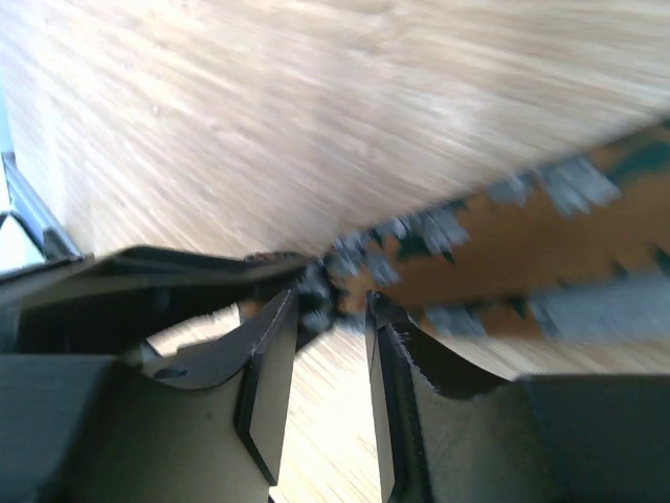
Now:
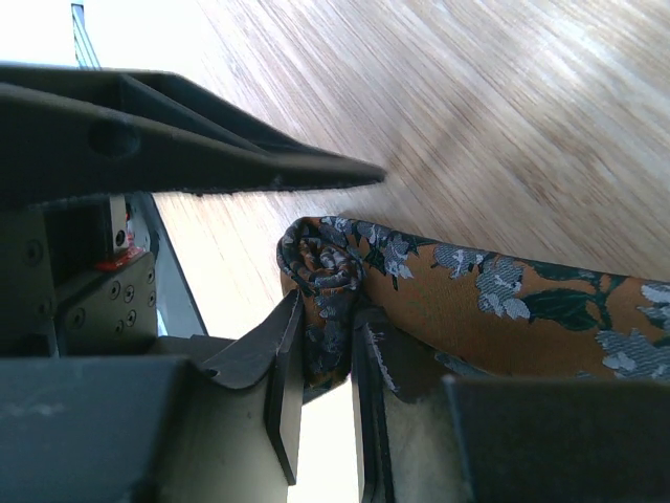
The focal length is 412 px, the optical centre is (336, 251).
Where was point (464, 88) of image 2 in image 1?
[309, 16]
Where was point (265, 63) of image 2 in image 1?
[178, 90]
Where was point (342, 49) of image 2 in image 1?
[230, 43]
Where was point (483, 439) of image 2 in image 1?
on the gripper
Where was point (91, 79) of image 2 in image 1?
moved
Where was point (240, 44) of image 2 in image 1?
[156, 89]
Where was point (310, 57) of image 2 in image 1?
[209, 63]
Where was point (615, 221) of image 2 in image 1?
[415, 35]
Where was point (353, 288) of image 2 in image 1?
moved
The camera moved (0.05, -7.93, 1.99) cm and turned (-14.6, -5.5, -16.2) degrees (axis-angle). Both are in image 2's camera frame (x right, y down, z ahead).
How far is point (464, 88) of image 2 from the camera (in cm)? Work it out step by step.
Same point in image 1: (309, 16)
Lens distortion: small
Without the rotation = (309, 16) rotated by (14.6, 5.5, 16.2) degrees = (445, -144)
Shift in y = -144 − 88 = -232 px
Pixels from centre = -144 − 251 = -395 px
Depth = (focal length × move down − pixels from centre × move ahead) / shift = (412 × (-7.93) − (-395) × 1.99) / (-232) = (-3267.16 − (-786.05)) / (-232) = -2481.11 / (-232) = 10.7 cm
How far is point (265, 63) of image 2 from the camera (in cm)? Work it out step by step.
Same point in image 1: (178, 90)
Lens distortion: small
Without the rotation = (178, 90) rotated by (14.6, 5.5, 16.2) degrees = (273, -79)
Shift in y = -79 − 63 = -142 px
Pixels from centre = -79 − 251 = -330 px
Depth = (focal length × move down − pixels from centre × move ahead) / shift = (412 × (-7.93) − (-330) × 1.99) / (-142) = (-3267.16 − (-656.7)) / (-142) = -2610.46 / (-142) = 18.4 cm
